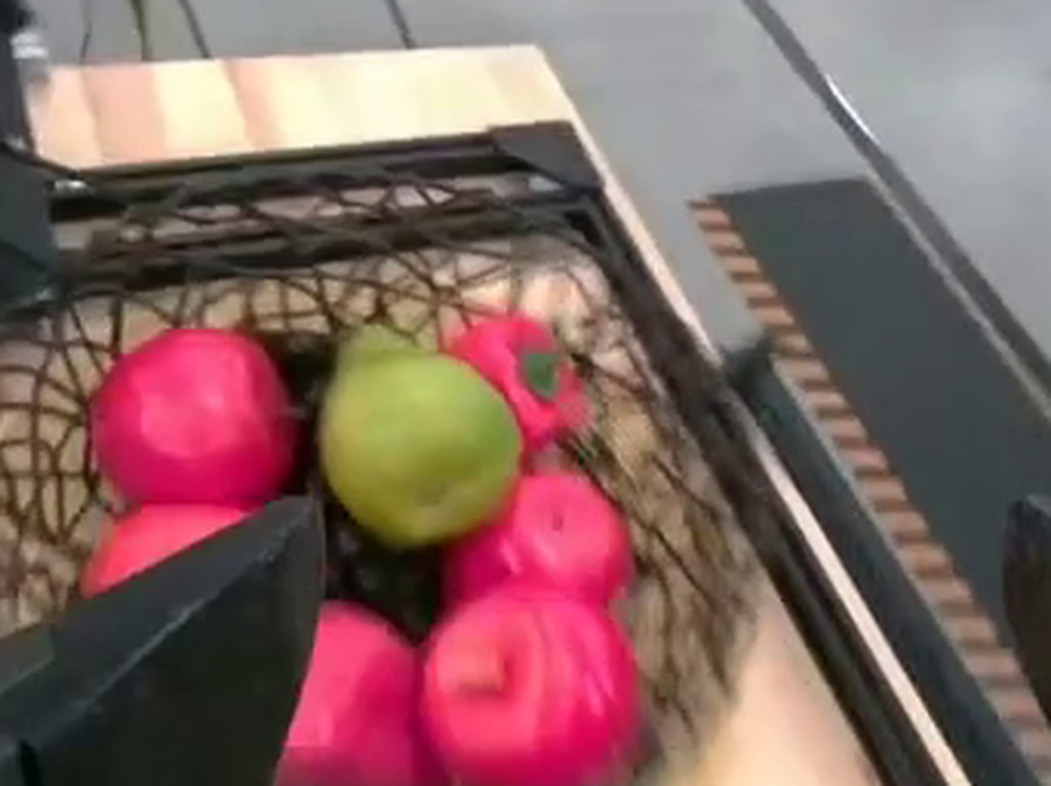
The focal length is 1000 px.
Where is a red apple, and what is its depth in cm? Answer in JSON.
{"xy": [530, 658], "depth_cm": 33.1}
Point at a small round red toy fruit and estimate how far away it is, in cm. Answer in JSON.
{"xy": [195, 412], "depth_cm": 38.7}
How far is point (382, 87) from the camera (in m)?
0.649
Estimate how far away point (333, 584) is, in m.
0.396
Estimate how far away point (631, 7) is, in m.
2.411
